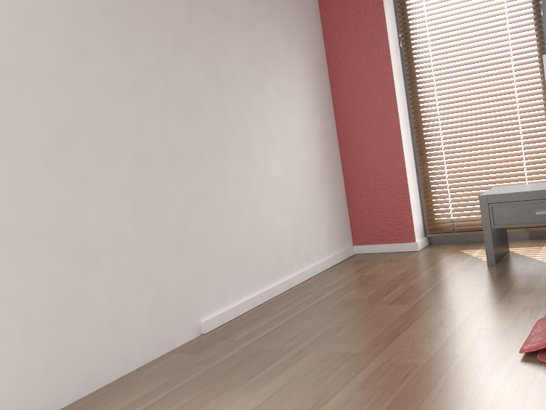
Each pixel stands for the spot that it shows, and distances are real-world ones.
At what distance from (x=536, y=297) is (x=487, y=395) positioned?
115cm

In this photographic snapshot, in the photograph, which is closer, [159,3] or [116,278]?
[116,278]

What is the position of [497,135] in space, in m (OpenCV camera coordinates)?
(1.54, -0.48, 4.40)

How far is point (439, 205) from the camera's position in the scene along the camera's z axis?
15.4ft

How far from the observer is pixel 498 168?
174 inches

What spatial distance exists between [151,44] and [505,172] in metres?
2.58

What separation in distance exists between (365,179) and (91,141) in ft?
8.10

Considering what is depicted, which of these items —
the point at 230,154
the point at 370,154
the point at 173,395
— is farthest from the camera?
the point at 370,154

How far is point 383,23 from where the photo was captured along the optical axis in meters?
4.51

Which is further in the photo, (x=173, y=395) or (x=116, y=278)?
(x=116, y=278)

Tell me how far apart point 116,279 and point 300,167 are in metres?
1.81

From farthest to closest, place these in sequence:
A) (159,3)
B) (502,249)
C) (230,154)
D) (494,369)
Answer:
(502,249) → (230,154) → (159,3) → (494,369)

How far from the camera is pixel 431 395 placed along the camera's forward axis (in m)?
2.12

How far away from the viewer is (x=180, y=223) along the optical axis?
127 inches

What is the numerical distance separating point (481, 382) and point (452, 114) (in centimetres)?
280

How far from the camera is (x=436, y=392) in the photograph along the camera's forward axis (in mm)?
2145

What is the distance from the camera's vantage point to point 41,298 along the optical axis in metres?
2.51

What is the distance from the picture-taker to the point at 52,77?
104 inches

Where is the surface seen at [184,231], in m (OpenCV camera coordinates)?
(-0.45, 0.13, 3.26)

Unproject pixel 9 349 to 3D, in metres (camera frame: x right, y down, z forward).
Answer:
(-0.97, 0.53, 2.37)

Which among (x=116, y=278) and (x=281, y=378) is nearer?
(x=281, y=378)

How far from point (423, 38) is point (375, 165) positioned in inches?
37.8

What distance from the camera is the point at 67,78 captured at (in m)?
2.70
